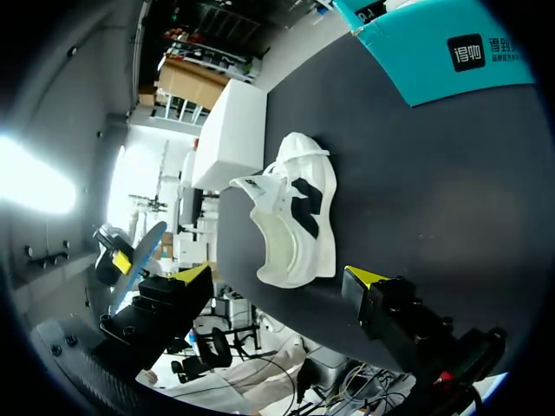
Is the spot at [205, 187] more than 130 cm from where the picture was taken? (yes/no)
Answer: no
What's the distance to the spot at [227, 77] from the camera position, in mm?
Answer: roughly 2658 mm
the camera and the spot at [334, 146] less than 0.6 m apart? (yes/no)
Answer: yes
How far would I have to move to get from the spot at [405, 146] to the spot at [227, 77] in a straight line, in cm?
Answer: roughly 348.7 cm
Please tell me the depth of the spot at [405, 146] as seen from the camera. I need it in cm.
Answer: roughly 20.8 cm
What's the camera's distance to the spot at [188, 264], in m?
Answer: roughly 3.727 m
